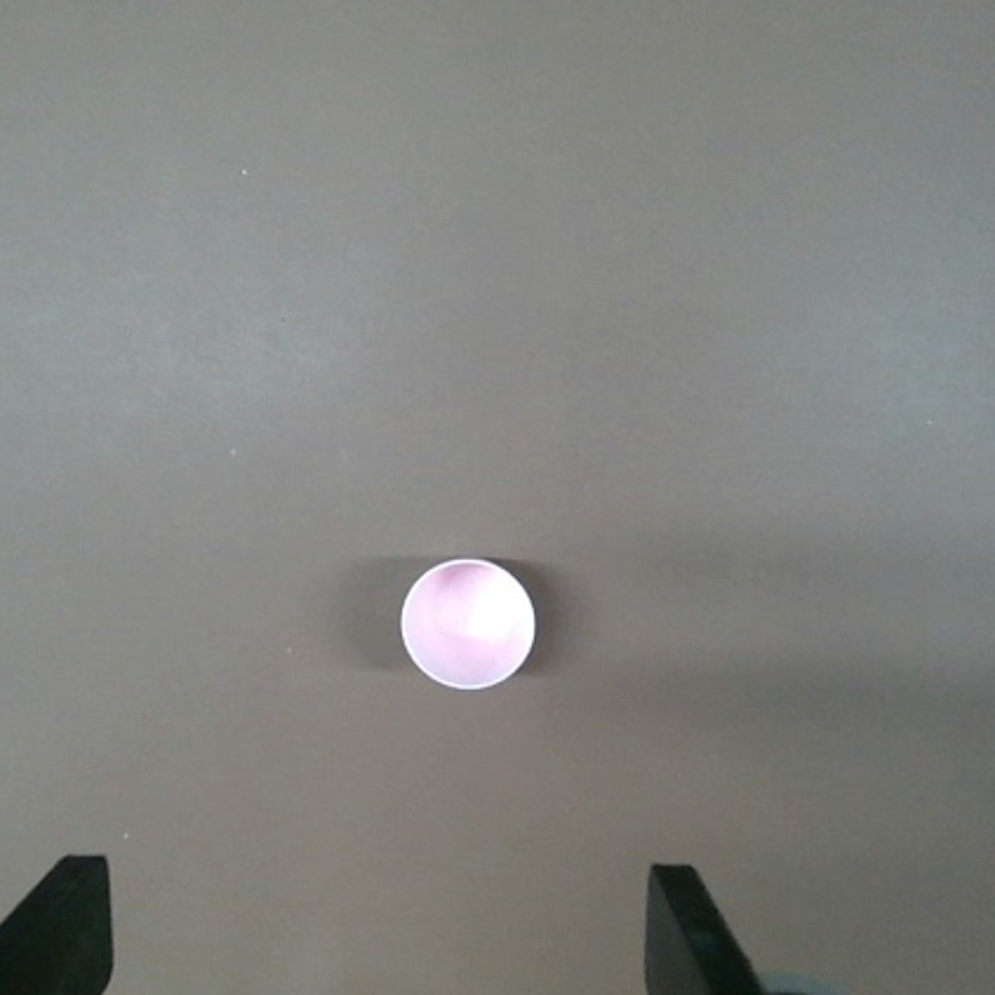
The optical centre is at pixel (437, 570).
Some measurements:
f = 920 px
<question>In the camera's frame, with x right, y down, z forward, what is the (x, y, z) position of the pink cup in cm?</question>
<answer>[2.0, 3.0, 58.6]</answer>
